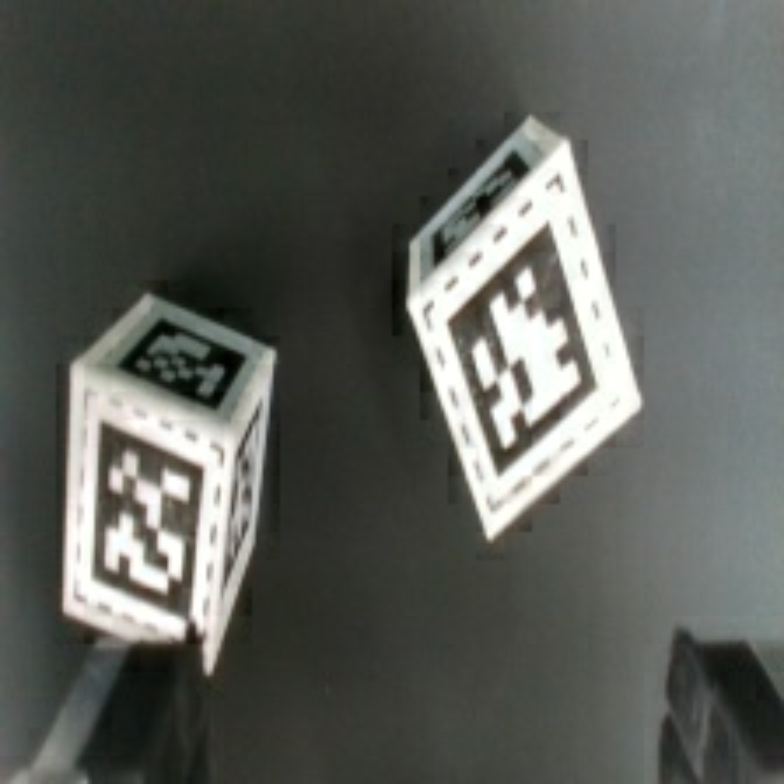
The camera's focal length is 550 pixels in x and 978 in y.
> Set the gripper width for the cube at (509, 302): how wide is it?
A: 0.062 m
B: 0.033 m
B
> Work out how far the cube at (509, 302) is from the camera's viewpoint.
A: 0.155 m
B: 0.097 m
B
